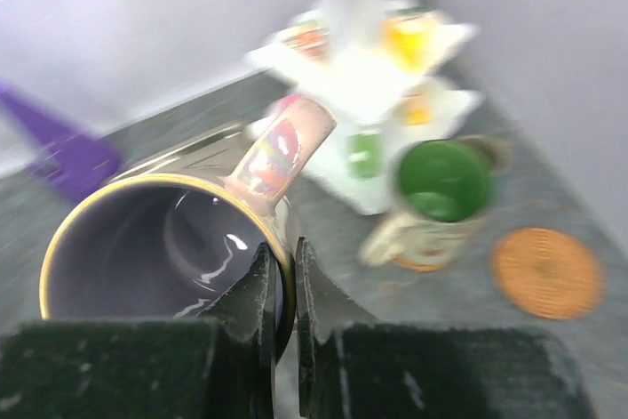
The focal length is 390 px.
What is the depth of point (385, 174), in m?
0.527
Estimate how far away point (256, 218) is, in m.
0.120
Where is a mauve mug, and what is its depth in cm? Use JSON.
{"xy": [159, 238], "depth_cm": 17.6}
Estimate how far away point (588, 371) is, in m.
0.384
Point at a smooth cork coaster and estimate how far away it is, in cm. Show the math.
Location: (546, 267)
Edge pixels: (548, 229), (548, 318)
Span in the image = 318 - 229 = 89 px
Physical span: about 10.6 cm
Distance = focal length * physical span / span in the image = 390 * 10.6 / 89 = 46.4 cm
